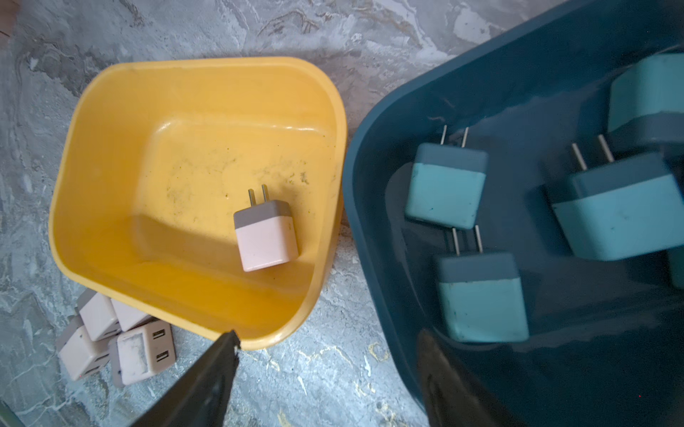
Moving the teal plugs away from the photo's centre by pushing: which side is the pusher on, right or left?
Left.

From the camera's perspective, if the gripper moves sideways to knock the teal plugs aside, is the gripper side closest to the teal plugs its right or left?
Right.

